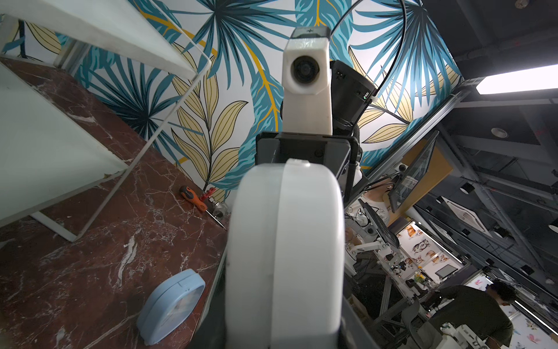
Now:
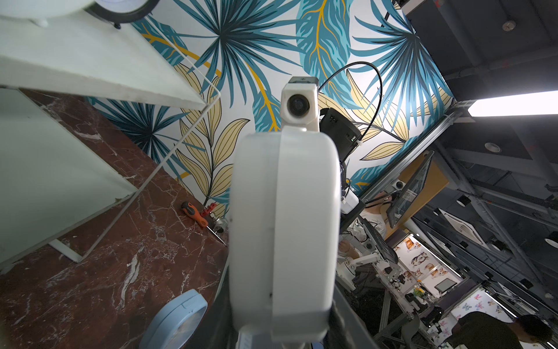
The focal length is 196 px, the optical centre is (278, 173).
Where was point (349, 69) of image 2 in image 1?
[351, 46]
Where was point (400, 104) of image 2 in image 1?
[404, 83]
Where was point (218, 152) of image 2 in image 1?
[216, 136]
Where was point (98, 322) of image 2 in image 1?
[95, 300]
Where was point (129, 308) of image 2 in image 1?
[126, 287]
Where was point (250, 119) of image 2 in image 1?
[248, 102]
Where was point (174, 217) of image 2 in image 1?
[172, 201]
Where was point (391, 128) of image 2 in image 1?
[395, 109]
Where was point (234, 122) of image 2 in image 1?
[231, 104]
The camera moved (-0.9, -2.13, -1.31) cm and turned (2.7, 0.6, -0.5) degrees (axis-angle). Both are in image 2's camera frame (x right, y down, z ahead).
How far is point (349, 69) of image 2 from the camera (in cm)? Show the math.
In image 1: (351, 46)
Lens distortion: small, but non-square pixels can throw off triangulation
Estimated depth ≈ 68.8 cm
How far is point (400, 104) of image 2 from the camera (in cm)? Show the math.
In image 1: (404, 83)
Lens distortion: small, but non-square pixels can throw off triangulation
Estimated depth ≈ 72.9 cm
